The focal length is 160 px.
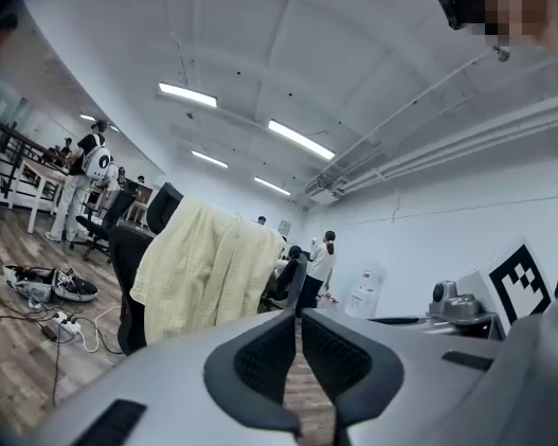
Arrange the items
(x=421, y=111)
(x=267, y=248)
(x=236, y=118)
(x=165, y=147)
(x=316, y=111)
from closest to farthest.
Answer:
(x=267, y=248) → (x=421, y=111) → (x=316, y=111) → (x=236, y=118) → (x=165, y=147)

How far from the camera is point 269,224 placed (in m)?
5.916

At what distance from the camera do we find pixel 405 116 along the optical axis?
6.111 feet

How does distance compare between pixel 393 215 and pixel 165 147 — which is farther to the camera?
pixel 165 147

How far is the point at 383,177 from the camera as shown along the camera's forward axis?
7.524 ft

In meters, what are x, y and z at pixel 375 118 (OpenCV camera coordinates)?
(1.631, -1.878, 2.237)

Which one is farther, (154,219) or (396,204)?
(396,204)

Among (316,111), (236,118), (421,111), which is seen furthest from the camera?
(236,118)

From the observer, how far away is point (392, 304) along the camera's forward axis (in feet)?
5.612

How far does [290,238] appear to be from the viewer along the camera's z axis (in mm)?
6006

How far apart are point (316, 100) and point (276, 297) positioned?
11.357 ft

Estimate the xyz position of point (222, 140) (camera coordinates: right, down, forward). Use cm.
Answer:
(-171.2, -248.3, 448.3)

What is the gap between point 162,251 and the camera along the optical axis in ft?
0.690

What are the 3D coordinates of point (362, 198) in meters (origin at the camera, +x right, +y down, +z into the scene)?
(1.912, -0.584, 3.364)

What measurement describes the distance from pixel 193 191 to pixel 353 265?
5509mm

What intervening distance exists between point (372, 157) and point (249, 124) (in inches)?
112.16

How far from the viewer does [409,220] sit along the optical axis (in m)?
1.989

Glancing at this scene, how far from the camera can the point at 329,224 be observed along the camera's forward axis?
4.360m

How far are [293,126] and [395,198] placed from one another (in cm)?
258.8

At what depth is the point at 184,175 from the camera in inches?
209.72

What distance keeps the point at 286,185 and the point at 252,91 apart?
10.941ft

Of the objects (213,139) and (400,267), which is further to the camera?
(213,139)

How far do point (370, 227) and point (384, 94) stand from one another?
2.333 meters
